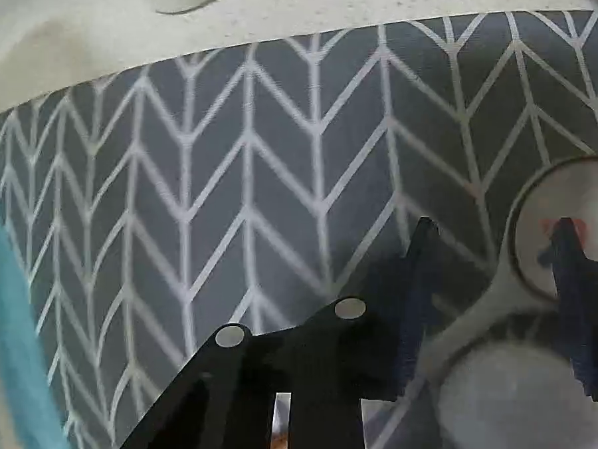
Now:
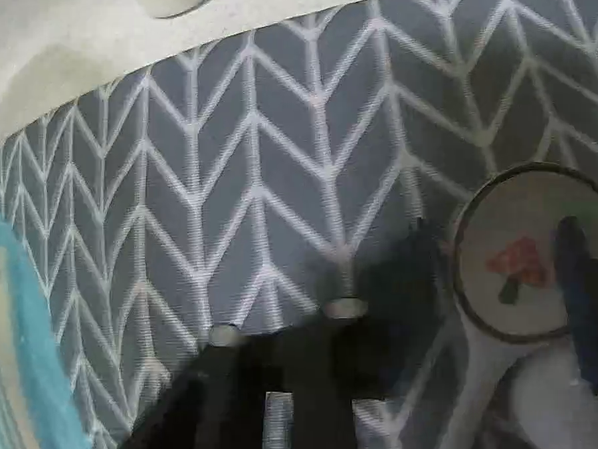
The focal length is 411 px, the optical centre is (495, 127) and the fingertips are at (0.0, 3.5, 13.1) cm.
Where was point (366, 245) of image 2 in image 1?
[354, 279]
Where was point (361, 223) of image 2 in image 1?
[349, 261]
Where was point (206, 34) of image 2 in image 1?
[207, 38]
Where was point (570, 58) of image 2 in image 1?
[572, 111]
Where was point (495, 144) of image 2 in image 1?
[488, 194]
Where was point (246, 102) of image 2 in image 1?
[242, 121]
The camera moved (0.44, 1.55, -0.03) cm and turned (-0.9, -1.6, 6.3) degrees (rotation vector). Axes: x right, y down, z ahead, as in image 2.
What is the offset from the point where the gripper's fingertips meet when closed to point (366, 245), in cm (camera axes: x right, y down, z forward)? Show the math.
In image 1: (354, 279)
Lens distortion: too large to triangulate
Depth by eye ≈ 12.3 cm
Right of the camera ≈ -4.1 cm
Down from the camera ≈ 3.7 cm
Offset = (right, down, depth) - fingertips = (-4.1, 3.7, 12.3) - (0.0, 3.5, 13.1) = (-4.1, 0.2, -0.8) cm
Would the fingertips close on that exact spot? maybe
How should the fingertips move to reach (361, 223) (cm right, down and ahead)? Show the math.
In image 1: (349, 261)
Lens distortion: too large to triangulate
Depth by eye ≈ 12.6 cm
Right of the camera ≈ -4.4 cm
Down from the camera ≈ 3.1 cm
Offset = (right, down, depth) - fingertips = (-4.4, 3.1, 12.6) - (0.0, 3.5, 13.1) = (-4.4, -0.4, -0.5) cm
Would the fingertips close on that exact spot? maybe
